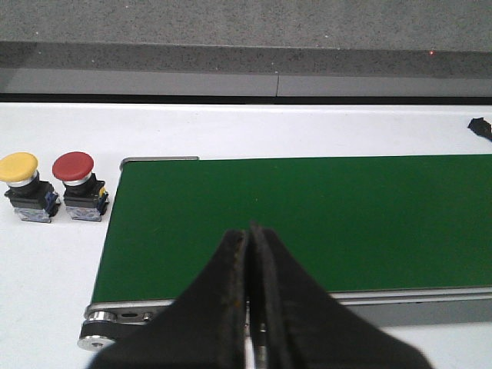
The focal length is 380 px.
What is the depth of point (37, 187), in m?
0.392
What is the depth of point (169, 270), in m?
0.305
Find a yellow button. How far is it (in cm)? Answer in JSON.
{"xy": [18, 167], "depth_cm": 37.1}
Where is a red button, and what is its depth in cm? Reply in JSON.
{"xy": [74, 165], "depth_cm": 37.5}
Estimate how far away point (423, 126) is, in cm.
55.1
